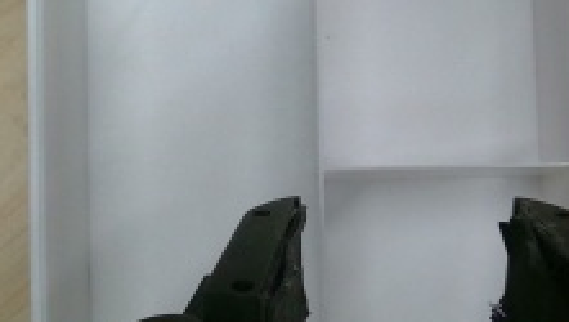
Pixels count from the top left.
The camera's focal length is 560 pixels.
Does the gap between the lens and the spot at (x=472, y=19) exceed 0.4 m? (yes/no)

No

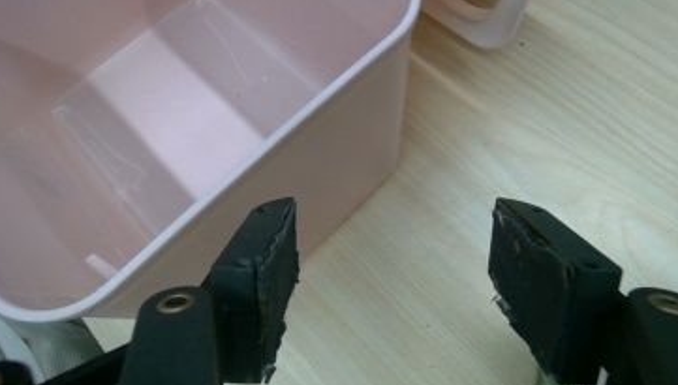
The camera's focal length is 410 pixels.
Does the gap between the lens and the spot at (x=404, y=231) exceed 0.1 m? (yes/no)

Yes

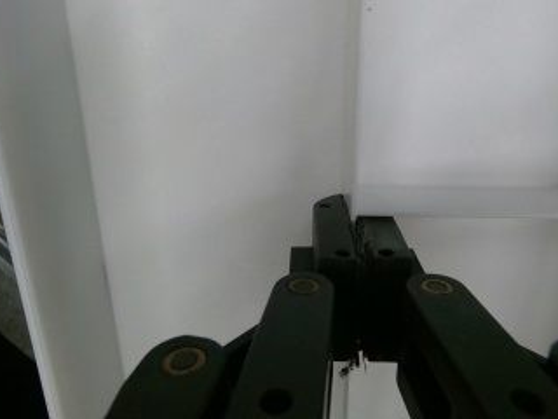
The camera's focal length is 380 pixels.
Does the gap between the lens and the spot at (x=455, y=304) exceed 0.09 m? (yes/no)

No

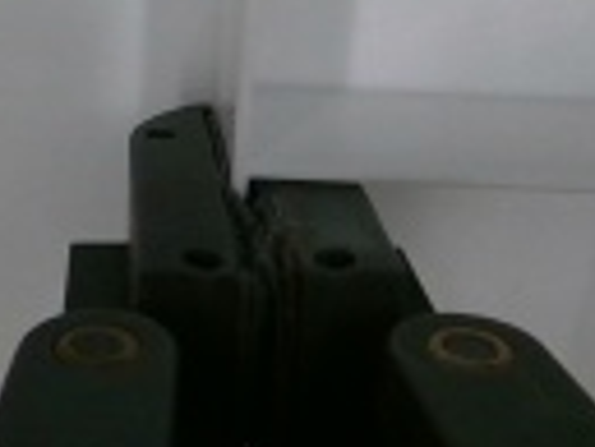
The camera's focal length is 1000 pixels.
Does the gap between the lens and the spot at (x=514, y=366) exceed 0.1 m? (yes/no)

No

